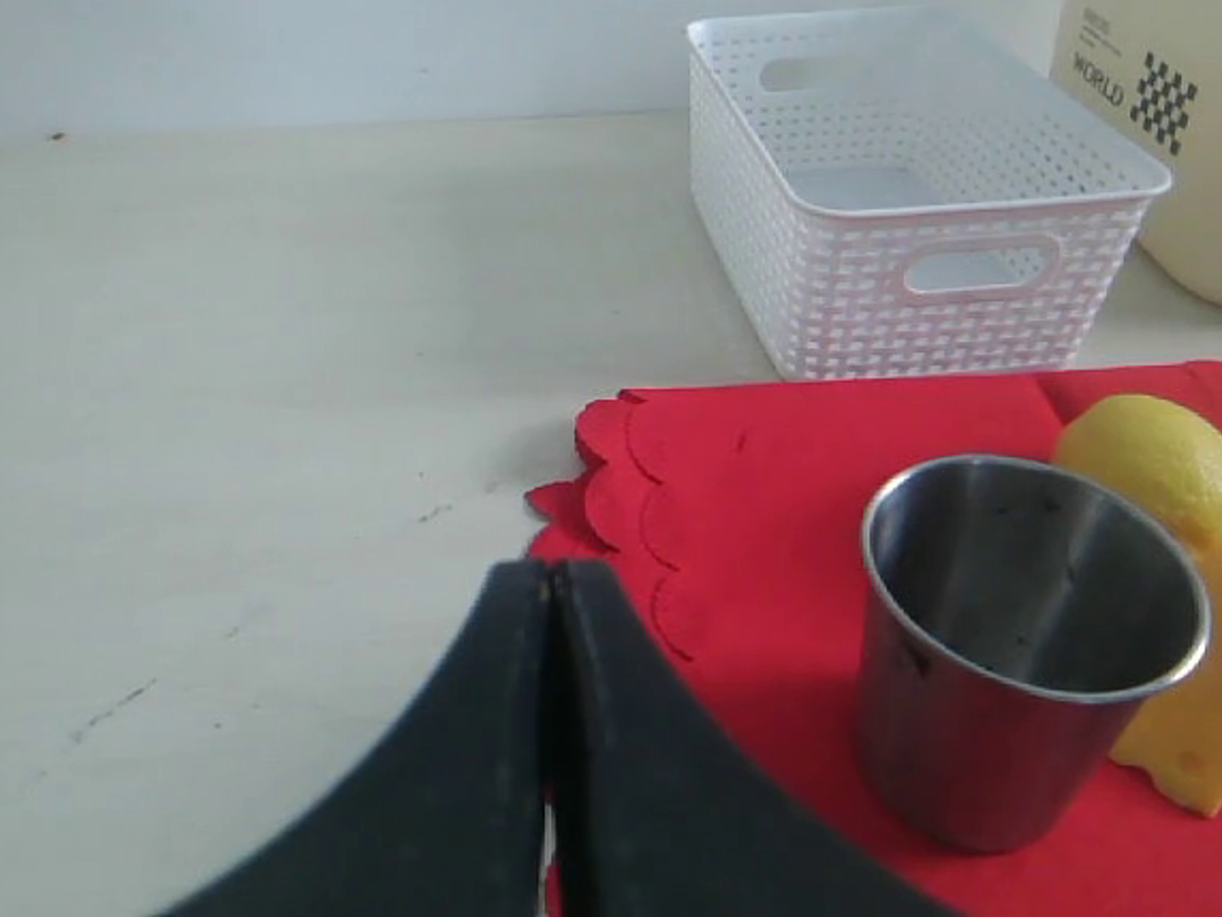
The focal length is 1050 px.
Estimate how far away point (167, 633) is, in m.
0.345
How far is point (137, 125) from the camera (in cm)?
65.7
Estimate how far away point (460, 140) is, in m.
0.646
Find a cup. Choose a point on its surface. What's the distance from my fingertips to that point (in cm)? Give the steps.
Where the fingertips would meet: at (562, 636), depth ≈ 12.0 cm
Cup: at (1022, 640), depth ≈ 29.7 cm
Ahead = object depth - fingertip depth = 29.7 - 12.0 = 17.7 cm
Right of the fingertips ≈ 13.1 cm
Down from the fingertips ≈ 4.8 cm
Total distance = sqrt(ahead^2 + right^2 + down^2) = sqrt(17.7^2 + 13.1^2 + 4.8^2) = 22.5 cm
